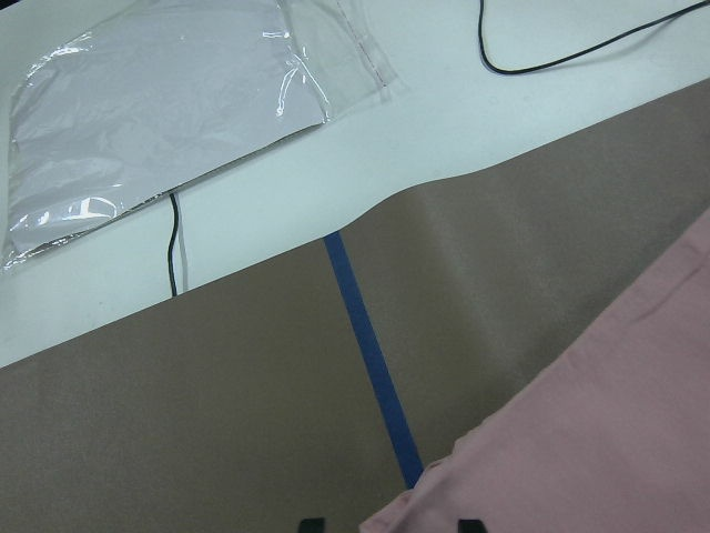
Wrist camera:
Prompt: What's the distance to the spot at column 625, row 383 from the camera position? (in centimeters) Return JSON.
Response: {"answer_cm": 22.4}

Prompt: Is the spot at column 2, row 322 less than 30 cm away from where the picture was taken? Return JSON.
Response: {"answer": false}

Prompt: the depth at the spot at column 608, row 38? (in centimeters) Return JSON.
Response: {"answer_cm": 45.2}

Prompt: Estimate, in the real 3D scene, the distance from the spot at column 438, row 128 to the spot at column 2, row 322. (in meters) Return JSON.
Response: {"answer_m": 0.432}

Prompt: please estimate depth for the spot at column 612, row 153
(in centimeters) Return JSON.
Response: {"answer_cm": 27.7}

